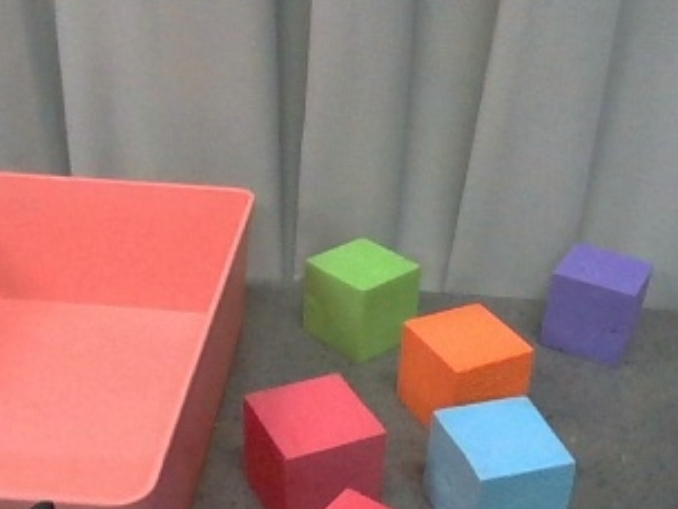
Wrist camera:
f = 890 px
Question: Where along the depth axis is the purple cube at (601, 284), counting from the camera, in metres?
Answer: 0.630 m.

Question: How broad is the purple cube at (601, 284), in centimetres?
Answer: 6.4 cm.

